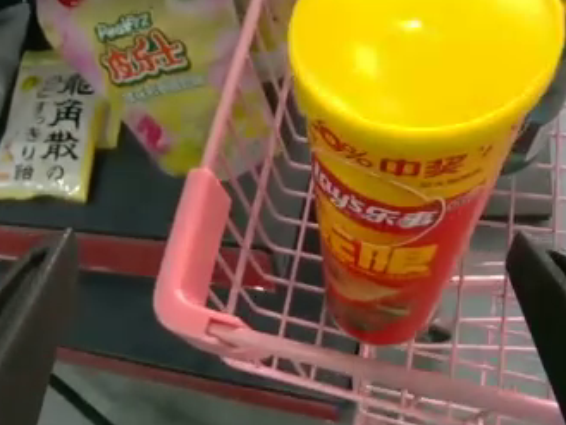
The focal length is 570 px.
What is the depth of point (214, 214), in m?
0.257
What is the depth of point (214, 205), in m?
0.257
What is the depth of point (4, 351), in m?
0.084
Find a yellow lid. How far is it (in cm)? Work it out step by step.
Pixel: (427, 35)
Opposite edges: (289, 49), (561, 49)
Span in the image = 561 - 289 = 272 px
Real span ≈ 6.5 cm
Distance = focal length × real span / span in the image = 570 × 6.5 / 272 = 13.6 cm
